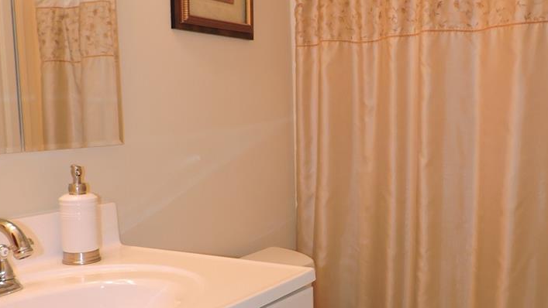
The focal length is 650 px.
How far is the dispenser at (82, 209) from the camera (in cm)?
130.7
